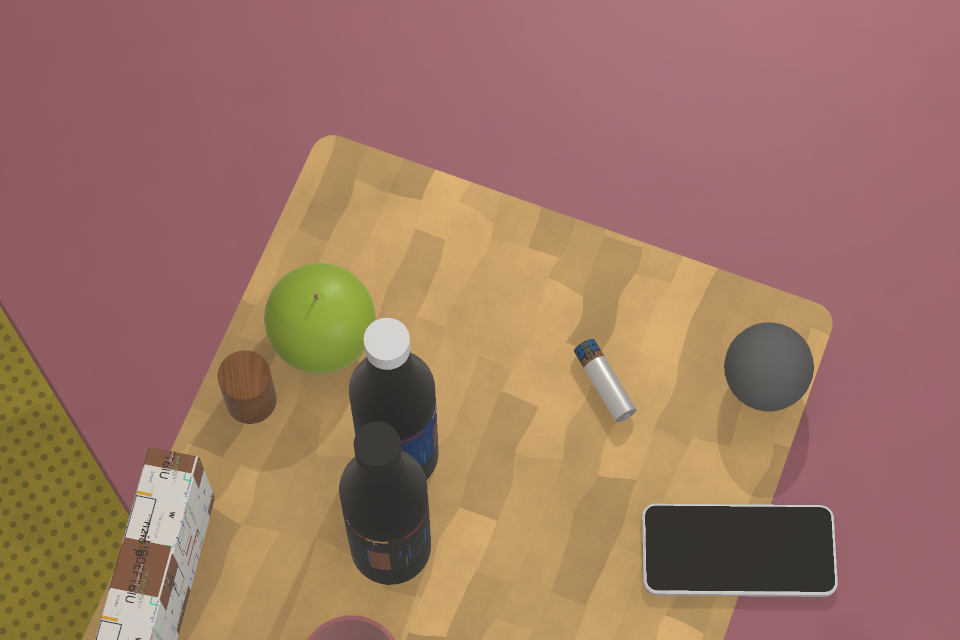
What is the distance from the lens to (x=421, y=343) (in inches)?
63.54

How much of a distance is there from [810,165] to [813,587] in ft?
1.15

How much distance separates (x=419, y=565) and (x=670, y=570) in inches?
7.25

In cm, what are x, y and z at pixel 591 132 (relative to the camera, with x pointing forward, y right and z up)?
(168.4, 9.0, 15.1)

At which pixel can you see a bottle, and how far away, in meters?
[385,507], 1.395 meters

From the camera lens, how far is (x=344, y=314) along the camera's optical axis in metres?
1.54

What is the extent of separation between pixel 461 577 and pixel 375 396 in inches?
7.66

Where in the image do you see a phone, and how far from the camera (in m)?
(739, 550), 1.543 m

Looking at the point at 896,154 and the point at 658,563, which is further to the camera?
the point at 896,154

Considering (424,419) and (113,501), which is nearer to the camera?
(424,419)

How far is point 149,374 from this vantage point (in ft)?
5.26

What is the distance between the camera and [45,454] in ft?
8.34

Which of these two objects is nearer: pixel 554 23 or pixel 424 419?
pixel 424 419

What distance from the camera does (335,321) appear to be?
1543mm

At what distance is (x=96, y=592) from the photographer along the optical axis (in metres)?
2.48

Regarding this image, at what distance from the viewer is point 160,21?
1723 millimetres

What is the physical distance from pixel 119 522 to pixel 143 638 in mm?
1103

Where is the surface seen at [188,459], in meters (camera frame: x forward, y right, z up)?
(1.475, -0.205, -0.098)

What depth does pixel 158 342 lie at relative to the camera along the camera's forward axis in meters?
1.61
